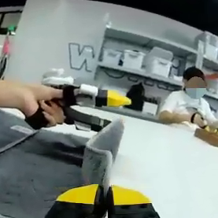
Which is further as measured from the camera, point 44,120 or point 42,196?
point 44,120

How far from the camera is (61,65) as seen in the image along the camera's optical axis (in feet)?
10.436

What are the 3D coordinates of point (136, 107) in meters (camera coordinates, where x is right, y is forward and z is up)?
(0.481, 2.883, 0.027)

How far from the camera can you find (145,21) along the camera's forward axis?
3070mm

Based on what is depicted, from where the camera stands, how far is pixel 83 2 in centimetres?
302.4

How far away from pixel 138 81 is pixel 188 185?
120.53 inches

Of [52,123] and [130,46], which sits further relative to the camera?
[130,46]

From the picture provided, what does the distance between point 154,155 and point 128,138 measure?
0.155 meters

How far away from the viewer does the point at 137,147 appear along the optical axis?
1.649 feet

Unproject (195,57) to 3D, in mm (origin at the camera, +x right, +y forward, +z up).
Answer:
(1622, 2705, 945)

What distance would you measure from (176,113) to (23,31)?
3.225 metres

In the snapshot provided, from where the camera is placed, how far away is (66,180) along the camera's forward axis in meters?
0.225

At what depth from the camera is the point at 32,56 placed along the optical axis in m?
2.955

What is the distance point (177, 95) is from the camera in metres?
1.600

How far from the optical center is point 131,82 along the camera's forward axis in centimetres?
324.0

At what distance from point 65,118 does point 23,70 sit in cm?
319.7

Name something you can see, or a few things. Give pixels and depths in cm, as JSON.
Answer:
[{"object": "white table", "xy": [215, 181], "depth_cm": 32.1}, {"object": "grey towel", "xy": [6, 165], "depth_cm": 20.9}]

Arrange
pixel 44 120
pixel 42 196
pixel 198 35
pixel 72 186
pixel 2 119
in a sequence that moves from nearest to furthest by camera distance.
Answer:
pixel 42 196
pixel 72 186
pixel 44 120
pixel 2 119
pixel 198 35
